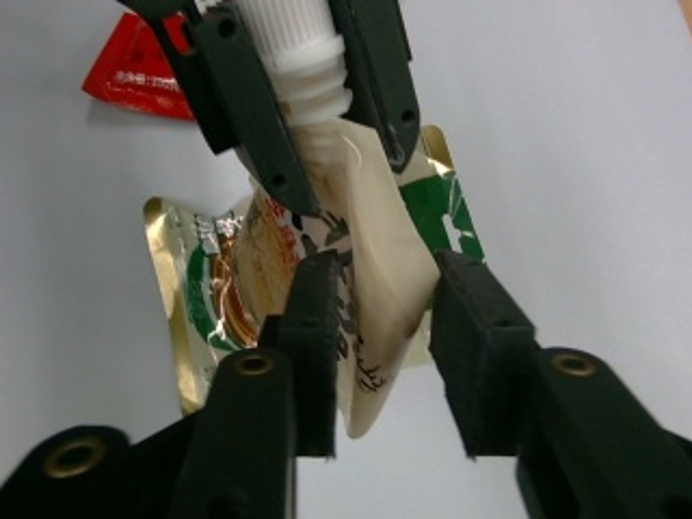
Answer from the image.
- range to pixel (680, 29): 37.5 centimeters
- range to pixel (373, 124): 9.3 centimeters
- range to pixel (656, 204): 32.6 centimeters
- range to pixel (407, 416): 25.8 centimeters
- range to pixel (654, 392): 28.8 centimeters
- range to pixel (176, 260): 24.8 centimeters
